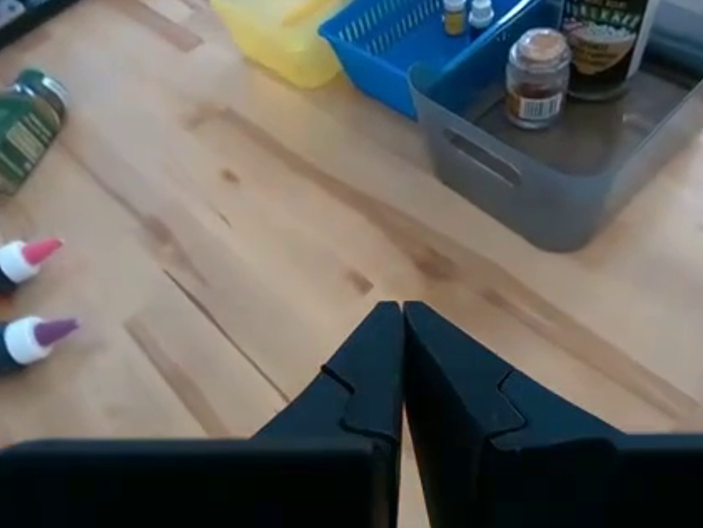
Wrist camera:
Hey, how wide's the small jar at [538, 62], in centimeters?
about 3.9 centimeters

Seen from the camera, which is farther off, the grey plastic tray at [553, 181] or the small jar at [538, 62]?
the small jar

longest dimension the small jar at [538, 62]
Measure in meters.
about 0.065 meters

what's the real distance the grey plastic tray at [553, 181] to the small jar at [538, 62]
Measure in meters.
about 0.112 meters

